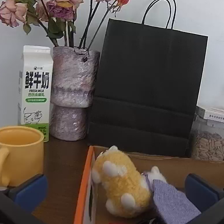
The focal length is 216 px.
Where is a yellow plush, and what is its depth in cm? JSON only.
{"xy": [122, 189], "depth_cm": 27.6}
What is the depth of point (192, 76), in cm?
49.4
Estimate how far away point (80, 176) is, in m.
0.40
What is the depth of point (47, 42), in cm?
61.0
